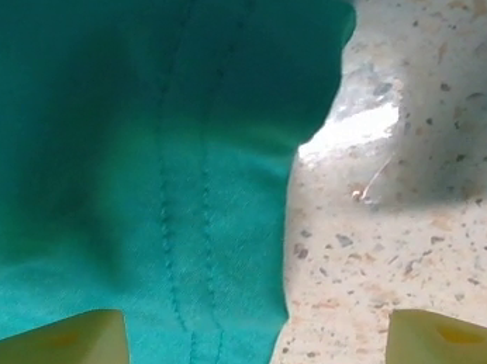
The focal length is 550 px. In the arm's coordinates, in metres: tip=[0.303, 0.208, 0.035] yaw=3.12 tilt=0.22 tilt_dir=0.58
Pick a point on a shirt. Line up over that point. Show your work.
Shirt: pixel (9, 70)
Where the gripper would land: (263, 300)
Offset right in the picture ≈ -0.035 m
Offset up in the picture ≈ 0.046 m
Picture right, in the arm's axes = (cos(yaw), sin(yaw)) = (cos(3.12), sin(3.12)) = (-1.000, 0.022)
Picture up, in the arm's axes = (-sin(yaw), cos(yaw)) = (-0.022, -1.000)
Move = offset right × picture right + offset up × picture up = -0.035 × (-1.000, 0.022) + 0.046 × (-0.022, -1.000) = (0.034, -0.047) m
Goal = tip + move = (0.303, 0.208) + (0.034, -0.047) = (0.337, 0.161) m
Distance to move = √(0.034² + (-0.047)²) = 0.058 m
Lined up before moving (within 0.02 m)? 0.058 ≥ 0.02, so no
